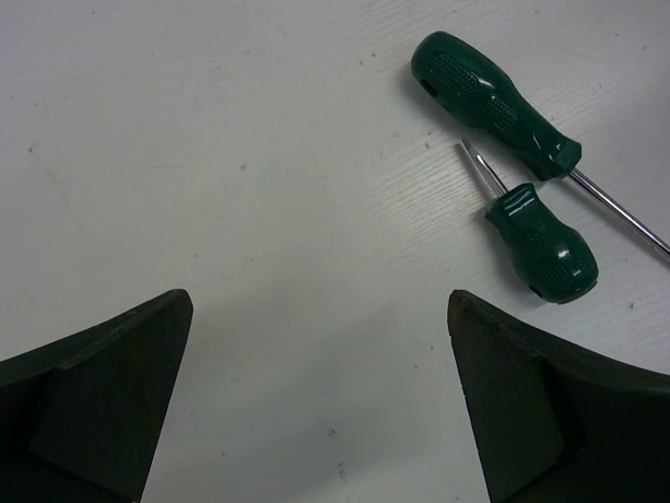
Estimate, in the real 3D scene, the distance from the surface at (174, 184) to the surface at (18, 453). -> 184 mm
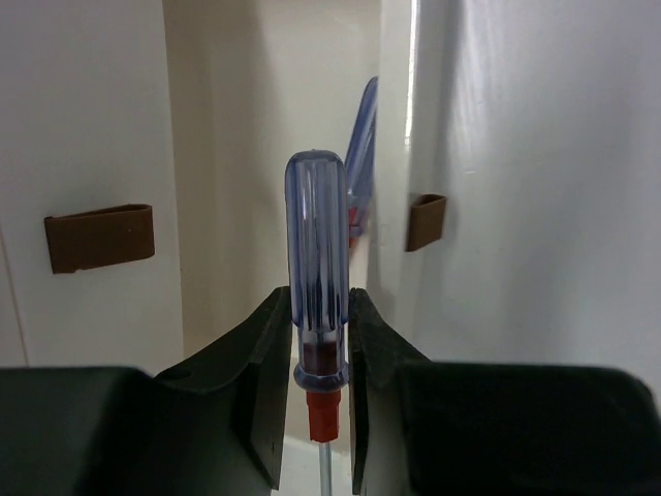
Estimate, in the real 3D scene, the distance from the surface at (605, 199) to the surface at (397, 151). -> 118 mm
